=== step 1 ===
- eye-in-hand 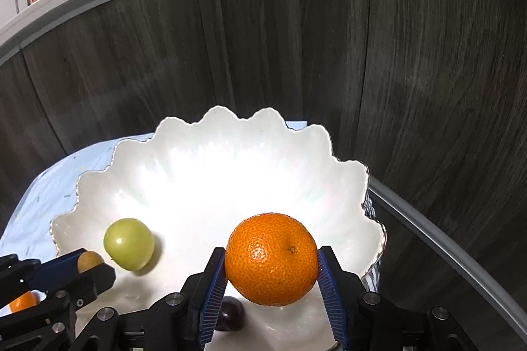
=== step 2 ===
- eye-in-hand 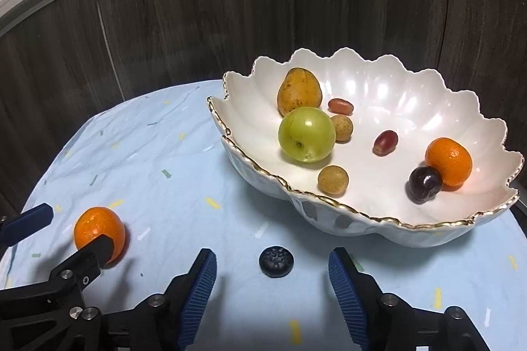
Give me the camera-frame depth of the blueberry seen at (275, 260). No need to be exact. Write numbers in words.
One hundred forty-six millimetres.
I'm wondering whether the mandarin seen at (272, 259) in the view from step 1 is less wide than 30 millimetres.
No.
